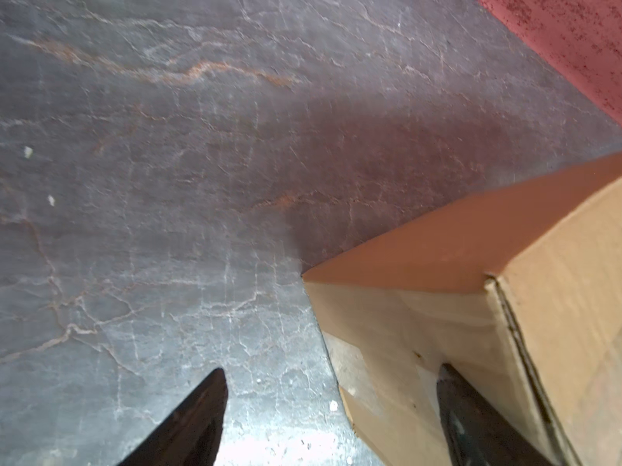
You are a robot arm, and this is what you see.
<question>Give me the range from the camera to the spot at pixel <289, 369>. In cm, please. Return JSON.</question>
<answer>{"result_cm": 20.6}</answer>
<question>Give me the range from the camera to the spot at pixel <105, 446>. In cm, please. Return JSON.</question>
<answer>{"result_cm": 16.5}</answer>
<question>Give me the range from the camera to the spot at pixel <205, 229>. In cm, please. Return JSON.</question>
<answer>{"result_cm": 19.7}</answer>
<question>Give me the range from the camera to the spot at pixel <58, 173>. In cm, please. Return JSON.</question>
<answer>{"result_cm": 17.3}</answer>
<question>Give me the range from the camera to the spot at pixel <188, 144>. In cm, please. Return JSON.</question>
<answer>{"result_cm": 20.0}</answer>
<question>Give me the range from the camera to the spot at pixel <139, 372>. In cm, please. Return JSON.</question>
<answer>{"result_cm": 17.4}</answer>
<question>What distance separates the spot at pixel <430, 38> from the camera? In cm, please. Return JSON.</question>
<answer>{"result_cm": 30.7}</answer>
